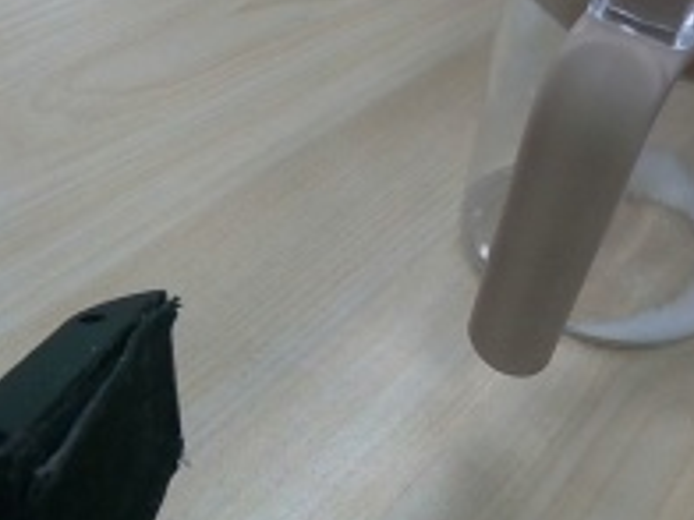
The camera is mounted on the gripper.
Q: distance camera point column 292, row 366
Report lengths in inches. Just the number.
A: 6.9
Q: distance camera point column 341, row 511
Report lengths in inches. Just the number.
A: 5.9
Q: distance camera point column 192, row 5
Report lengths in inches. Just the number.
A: 11.0
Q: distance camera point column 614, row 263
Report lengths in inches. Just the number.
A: 6.4
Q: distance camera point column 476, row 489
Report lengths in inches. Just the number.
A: 6.1
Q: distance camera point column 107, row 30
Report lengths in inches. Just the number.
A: 10.4
